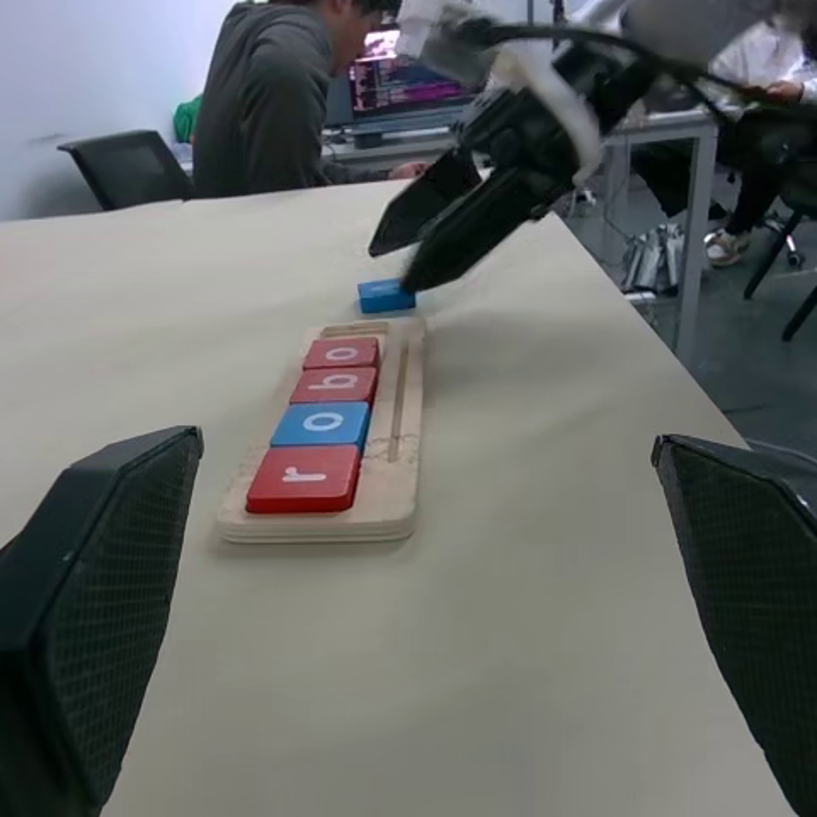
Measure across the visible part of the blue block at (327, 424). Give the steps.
Physical size ≈ 3.3 cm
Opposite edges: (279, 424), (368, 424)
Size in the image = 368 - 279 = 89 px
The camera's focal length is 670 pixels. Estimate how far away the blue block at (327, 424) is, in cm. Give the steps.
Depth = focal length × physical size / size in the image = 670 × 3.3 / 89 = 24.8 cm
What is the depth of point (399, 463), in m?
0.220
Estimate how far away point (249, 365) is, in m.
0.341
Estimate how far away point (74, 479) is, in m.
0.074
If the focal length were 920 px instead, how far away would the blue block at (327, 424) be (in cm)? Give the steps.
Depth = focal length × physical size / size in the image = 920 × 3.3 / 89 = 34.1 cm
